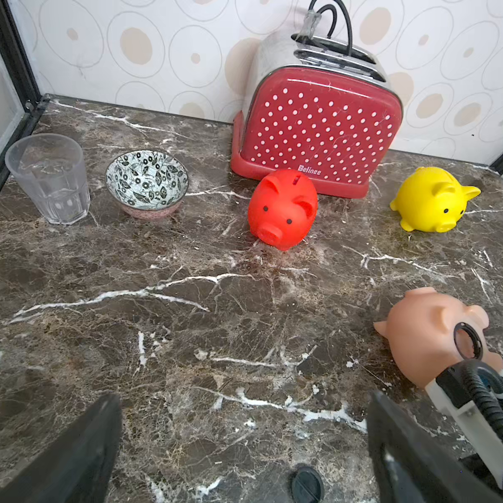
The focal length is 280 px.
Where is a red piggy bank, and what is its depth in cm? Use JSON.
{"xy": [281, 213], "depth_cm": 39.2}
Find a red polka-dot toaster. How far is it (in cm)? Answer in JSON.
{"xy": [317, 121], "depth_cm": 44.4}
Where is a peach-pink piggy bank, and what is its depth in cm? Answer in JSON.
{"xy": [432, 329], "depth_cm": 32.7}
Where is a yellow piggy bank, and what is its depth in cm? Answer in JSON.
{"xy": [429, 203], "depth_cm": 49.8}
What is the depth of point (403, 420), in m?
0.078
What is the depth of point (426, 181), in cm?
51.0
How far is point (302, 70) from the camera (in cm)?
40.4
